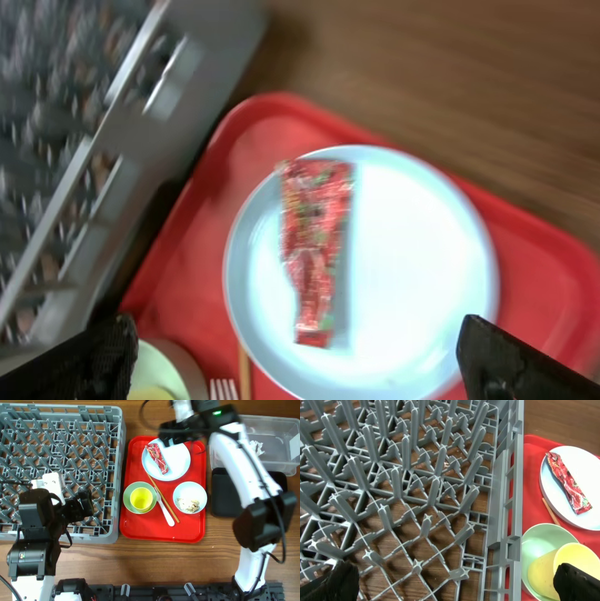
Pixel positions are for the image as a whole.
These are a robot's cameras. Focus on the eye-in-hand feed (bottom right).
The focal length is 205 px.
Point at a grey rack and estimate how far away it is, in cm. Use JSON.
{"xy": [414, 482], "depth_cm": 31.9}
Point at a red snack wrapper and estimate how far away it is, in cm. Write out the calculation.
Position in the image: (568, 482)
Opposite edges: (547, 452), (585, 511)
Size in the image = √((585 − 547)² + (511 − 452)²) = 70 px
Actual size ≈ 13.4 cm
Depth = focal length × actual size ÷ size in the image = 205 × 13.4 ÷ 70 = 39.2 cm
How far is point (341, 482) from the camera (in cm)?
30.8
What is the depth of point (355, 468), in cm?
25.9
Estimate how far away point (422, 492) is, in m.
0.33
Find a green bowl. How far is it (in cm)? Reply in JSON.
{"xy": [530, 547], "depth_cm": 34.4}
